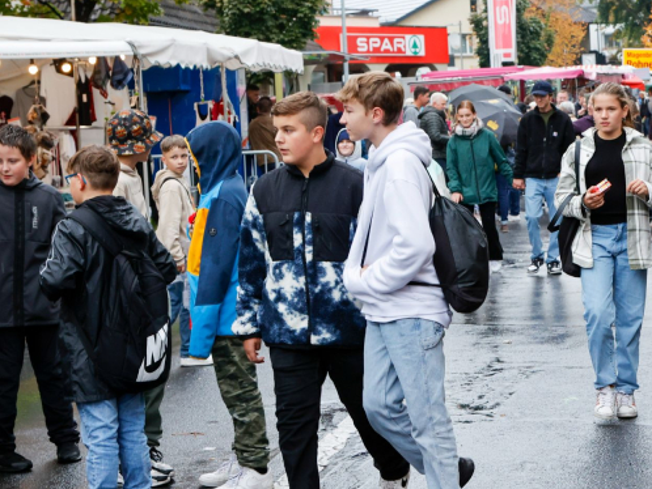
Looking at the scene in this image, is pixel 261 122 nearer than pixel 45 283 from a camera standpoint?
No

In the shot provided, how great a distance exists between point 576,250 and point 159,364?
114 inches

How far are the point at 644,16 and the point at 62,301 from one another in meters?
77.1

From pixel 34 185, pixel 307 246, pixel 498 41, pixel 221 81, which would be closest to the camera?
pixel 307 246

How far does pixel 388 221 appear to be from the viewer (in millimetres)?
4851

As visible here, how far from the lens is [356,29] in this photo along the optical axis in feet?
153

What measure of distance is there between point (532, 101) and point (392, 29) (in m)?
21.6

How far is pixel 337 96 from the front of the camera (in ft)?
17.5

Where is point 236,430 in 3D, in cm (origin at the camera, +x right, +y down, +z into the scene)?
(-45, 94, 604)

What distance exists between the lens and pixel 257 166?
19.1 m

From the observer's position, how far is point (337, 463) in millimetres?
6504

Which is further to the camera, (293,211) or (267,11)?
(267,11)

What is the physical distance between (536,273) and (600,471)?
26.1 feet

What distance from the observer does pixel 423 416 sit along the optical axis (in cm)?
489

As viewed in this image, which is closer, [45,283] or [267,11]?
[45,283]

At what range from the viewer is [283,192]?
524 centimetres

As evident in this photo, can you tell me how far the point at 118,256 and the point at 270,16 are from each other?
84.5 feet

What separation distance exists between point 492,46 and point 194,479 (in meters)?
31.5

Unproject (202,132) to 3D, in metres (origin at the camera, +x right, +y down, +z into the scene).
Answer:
(-0.61, -0.55, 5.91)

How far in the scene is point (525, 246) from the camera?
1695cm

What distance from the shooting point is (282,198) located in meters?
5.23

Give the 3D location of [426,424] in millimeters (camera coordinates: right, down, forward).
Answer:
(409, 736, 4900)

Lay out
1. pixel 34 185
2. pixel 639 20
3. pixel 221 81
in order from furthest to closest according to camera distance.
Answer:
pixel 639 20 > pixel 221 81 > pixel 34 185
